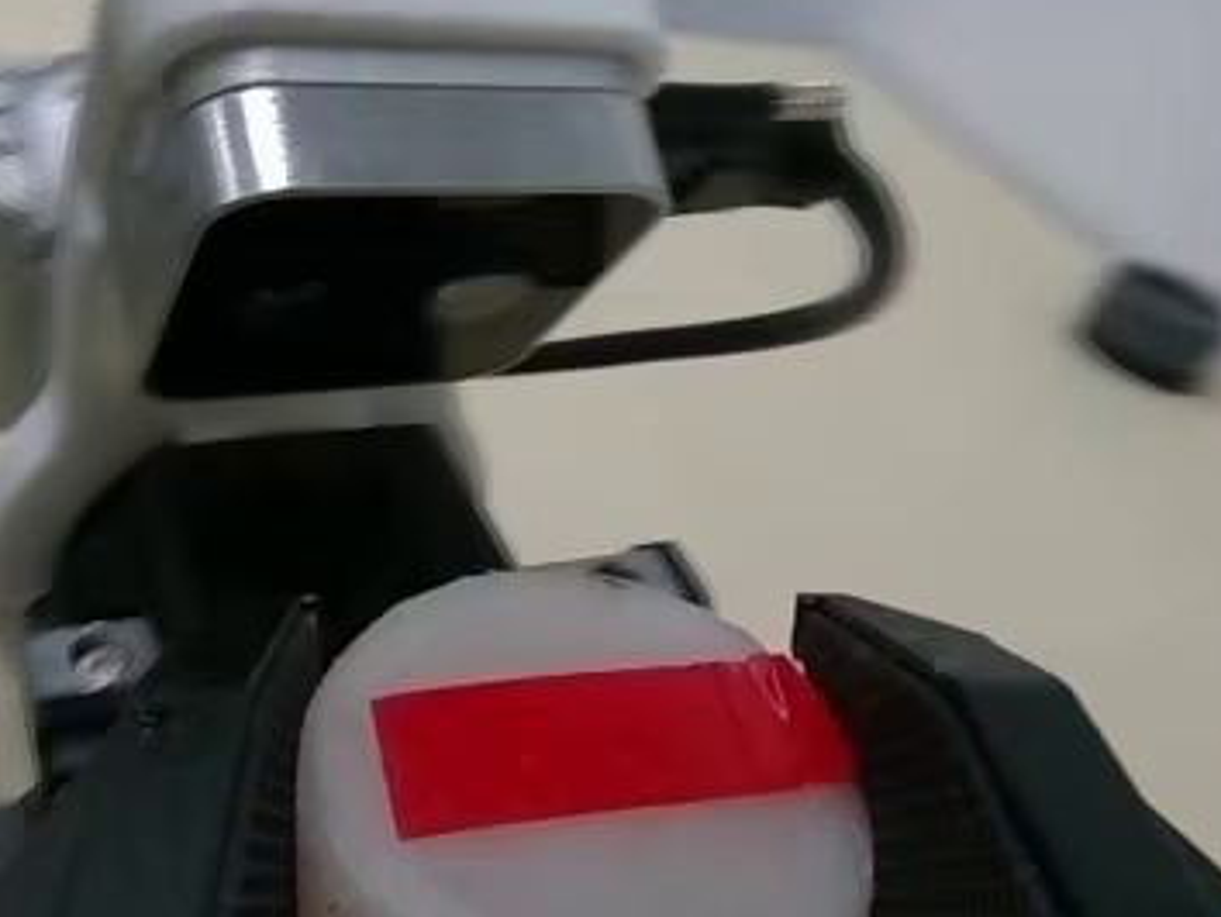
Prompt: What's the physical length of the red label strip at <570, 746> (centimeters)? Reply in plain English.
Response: At its longest, the red label strip at <570, 746> measures roughly 3.0 cm.

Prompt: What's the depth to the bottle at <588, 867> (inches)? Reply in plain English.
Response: From where the picture was taken, the bottle at <588, 867> is about 3.3 in away.

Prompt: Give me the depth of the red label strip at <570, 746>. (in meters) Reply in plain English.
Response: The camera sees the red label strip at <570, 746> at a depth of 0.089 m.

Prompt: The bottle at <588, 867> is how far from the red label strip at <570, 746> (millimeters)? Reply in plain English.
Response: Taking depth into account, the red label strip at <570, 746> and the bottle at <588, 867> are 8 mm apart.

